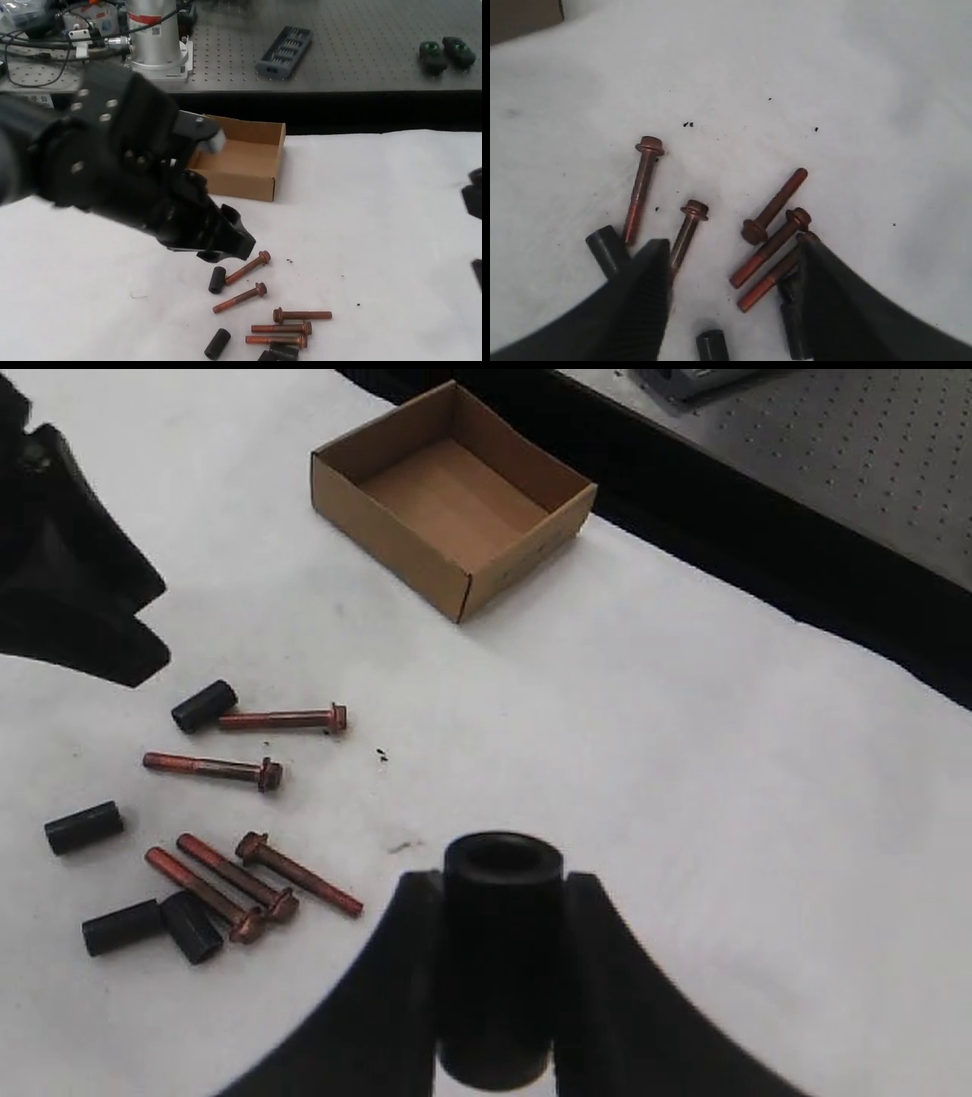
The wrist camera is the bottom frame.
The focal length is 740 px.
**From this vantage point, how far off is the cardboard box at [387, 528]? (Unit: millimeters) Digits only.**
496

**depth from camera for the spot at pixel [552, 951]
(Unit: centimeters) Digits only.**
10.8

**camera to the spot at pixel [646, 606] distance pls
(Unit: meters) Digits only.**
0.574

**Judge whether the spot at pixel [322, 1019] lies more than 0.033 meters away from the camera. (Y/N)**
Y

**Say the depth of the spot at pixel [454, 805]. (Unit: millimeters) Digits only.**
450

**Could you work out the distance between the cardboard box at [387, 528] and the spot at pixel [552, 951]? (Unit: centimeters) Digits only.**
42.5

